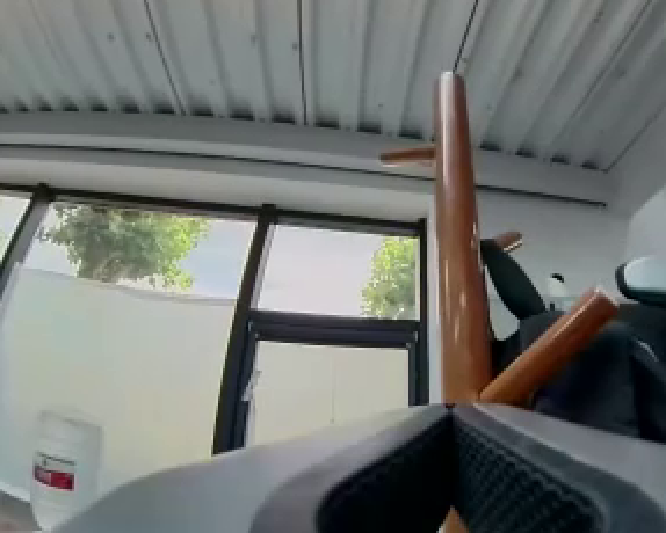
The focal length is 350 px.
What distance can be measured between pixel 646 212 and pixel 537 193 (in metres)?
0.95

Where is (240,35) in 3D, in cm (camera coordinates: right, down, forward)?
(-49.5, -105.2, 151.4)

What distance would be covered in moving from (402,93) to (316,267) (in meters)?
1.07

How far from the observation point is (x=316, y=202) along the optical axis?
2.10m

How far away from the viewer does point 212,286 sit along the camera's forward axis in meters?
2.04

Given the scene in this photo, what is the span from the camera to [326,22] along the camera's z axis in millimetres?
1394

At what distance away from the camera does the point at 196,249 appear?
215.0 centimetres

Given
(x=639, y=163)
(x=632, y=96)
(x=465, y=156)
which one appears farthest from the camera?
(x=639, y=163)

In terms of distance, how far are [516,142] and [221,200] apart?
1.83 meters

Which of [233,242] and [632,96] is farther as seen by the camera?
[233,242]

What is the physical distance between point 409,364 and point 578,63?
1784 millimetres

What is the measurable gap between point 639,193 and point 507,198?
89.6 cm

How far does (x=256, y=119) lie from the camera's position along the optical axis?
1.98 metres

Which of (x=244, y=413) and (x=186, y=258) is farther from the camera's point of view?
(x=186, y=258)

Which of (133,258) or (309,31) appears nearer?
(309,31)

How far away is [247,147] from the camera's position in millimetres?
1919

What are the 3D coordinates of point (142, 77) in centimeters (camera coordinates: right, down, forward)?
(-110.0, -98.4, 179.7)

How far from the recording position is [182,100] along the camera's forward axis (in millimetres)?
1913

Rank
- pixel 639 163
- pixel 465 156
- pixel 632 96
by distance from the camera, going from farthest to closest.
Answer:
pixel 639 163 > pixel 632 96 > pixel 465 156

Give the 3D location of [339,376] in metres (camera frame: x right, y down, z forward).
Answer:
(0.020, 0.551, 1.770)

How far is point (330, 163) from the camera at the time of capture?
6.311ft

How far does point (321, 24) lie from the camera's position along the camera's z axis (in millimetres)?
1406

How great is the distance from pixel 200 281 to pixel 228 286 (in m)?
0.17
